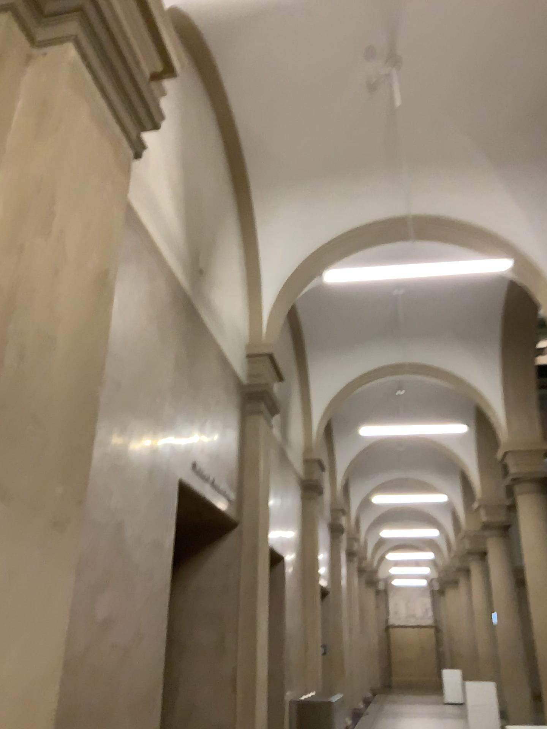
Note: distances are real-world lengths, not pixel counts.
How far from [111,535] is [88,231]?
169 centimetres

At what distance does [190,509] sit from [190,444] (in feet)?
1.70

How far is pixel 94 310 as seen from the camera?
2.54m

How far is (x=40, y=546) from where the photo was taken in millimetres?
2053

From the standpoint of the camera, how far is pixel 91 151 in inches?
104

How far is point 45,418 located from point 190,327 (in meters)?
2.84

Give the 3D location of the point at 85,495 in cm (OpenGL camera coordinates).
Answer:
(-88, -62, -284)

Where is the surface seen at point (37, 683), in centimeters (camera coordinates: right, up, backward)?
(-77, -104, -198)

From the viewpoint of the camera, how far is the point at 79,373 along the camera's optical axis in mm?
2400

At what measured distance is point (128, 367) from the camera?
12.2 ft

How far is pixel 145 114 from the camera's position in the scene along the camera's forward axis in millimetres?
3156

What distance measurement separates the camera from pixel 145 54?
3238 millimetres

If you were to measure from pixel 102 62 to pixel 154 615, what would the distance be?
3.18 metres

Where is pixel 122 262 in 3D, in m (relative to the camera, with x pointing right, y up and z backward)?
(-0.94, 0.62, -3.81)

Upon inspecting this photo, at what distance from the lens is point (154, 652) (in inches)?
153

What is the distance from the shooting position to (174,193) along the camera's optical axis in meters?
4.67
